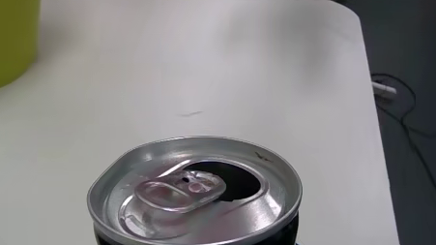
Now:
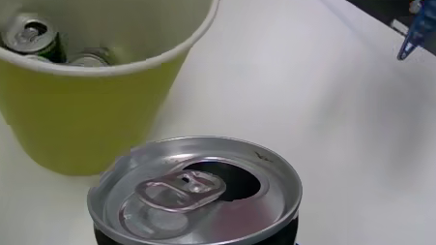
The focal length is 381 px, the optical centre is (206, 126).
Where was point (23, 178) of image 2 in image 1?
out of view
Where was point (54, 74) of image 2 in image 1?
out of view
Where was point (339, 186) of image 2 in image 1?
[258, 89]
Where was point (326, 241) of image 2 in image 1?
[256, 134]
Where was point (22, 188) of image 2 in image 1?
out of view
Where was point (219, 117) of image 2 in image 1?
[118, 42]
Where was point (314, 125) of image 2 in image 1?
[220, 44]
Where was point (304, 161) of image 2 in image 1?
[216, 72]
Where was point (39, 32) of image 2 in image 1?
out of view
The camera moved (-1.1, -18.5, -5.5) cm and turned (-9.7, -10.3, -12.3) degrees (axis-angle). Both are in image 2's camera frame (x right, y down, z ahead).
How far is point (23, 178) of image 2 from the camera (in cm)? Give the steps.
Same point in image 1: out of view, so can't triangulate
Depth by eye ≈ 40.8 cm
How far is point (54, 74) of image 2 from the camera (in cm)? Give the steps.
Same point in image 1: out of view, so can't triangulate
Depth by eye ≈ 22.3 cm
